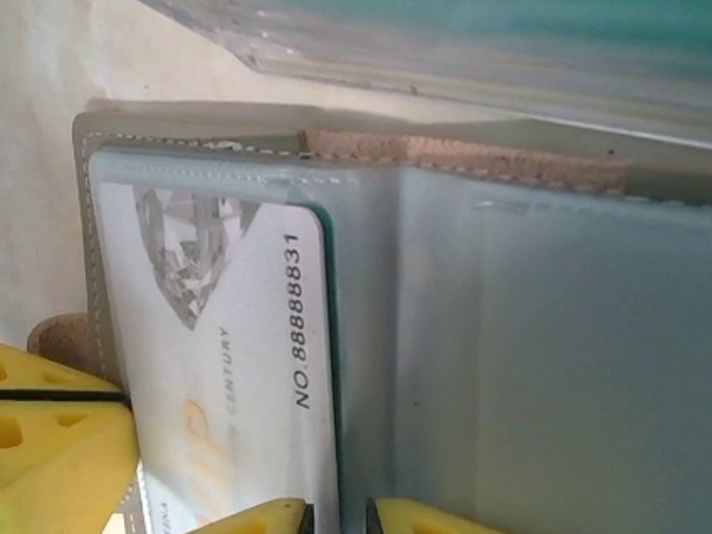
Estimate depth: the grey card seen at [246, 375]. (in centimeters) 9.9 cm.
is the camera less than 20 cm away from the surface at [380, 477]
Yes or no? Yes.
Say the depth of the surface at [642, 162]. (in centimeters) 6.7 cm.
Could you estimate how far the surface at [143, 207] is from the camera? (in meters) 0.107 m.
